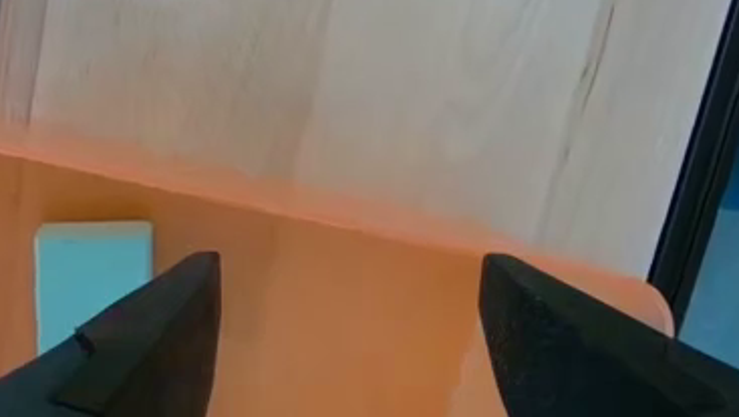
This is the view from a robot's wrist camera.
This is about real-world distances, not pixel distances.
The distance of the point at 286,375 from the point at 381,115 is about 0.09 m.
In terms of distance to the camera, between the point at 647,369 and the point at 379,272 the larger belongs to the point at 379,272.
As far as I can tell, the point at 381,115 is 0.20 m from the camera.
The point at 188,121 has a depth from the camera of 0.18 m.
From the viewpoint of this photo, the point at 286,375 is 0.21 m away.
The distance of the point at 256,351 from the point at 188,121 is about 0.08 m.
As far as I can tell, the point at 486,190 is 0.22 m from the camera.
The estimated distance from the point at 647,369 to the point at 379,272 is 0.14 m.
